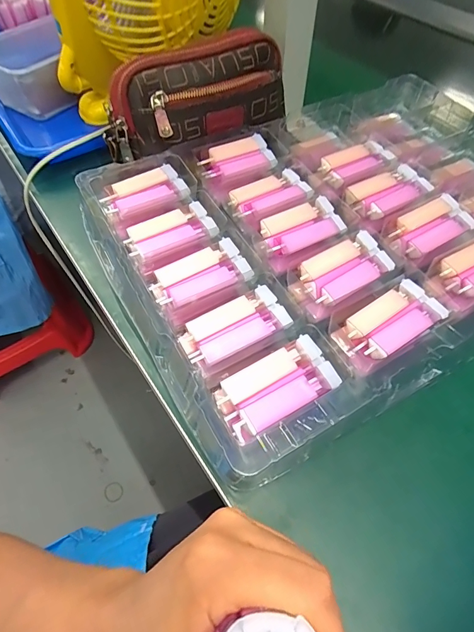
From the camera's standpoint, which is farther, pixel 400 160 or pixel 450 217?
pixel 400 160

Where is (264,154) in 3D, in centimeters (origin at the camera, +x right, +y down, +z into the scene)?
(2.7, -15.7, 37.1)

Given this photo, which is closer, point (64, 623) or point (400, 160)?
point (64, 623)

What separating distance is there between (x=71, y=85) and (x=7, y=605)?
18.62 inches

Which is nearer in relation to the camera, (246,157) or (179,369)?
(179,369)

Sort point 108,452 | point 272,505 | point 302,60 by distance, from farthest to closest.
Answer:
point 108,452, point 302,60, point 272,505

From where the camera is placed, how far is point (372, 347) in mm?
255

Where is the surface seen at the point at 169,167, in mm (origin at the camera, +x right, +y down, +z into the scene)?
(-62, -136, 351)

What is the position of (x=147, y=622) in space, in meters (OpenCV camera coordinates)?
(-0.035, 0.122, 0.152)

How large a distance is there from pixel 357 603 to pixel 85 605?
14.4 centimetres

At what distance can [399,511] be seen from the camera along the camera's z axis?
23.6 centimetres

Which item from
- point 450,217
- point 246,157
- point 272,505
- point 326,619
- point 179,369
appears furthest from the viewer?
point 246,157

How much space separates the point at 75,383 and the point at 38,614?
39.78 inches

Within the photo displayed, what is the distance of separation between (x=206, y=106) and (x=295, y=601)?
14.47 inches

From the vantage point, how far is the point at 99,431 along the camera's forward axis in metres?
1.039

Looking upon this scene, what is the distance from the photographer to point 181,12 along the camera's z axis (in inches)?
14.34

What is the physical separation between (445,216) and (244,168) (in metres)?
0.184

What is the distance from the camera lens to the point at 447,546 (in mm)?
226

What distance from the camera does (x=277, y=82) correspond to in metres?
0.384

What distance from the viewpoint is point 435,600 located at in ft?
0.692

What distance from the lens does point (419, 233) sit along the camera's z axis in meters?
0.321

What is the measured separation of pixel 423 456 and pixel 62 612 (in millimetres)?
223

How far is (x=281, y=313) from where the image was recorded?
0.273 meters
